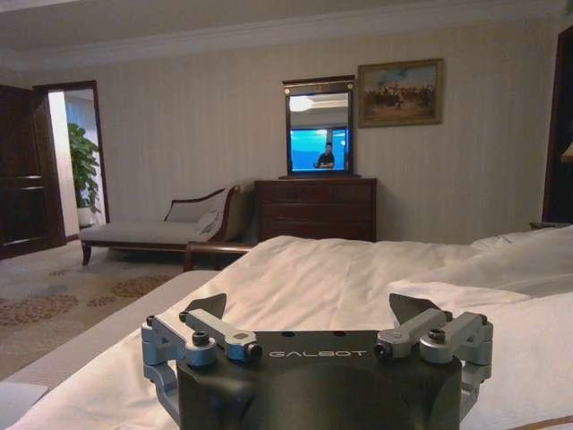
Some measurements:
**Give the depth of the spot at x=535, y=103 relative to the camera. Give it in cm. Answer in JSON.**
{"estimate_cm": 319.9}

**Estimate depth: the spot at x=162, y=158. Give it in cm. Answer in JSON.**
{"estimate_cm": 406.4}

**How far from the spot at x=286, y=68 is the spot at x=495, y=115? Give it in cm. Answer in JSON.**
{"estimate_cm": 206.9}

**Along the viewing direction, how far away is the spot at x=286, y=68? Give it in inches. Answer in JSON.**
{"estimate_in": 142.8}

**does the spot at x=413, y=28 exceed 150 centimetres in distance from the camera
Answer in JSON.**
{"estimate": true}

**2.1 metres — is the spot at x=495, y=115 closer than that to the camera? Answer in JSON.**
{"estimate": false}

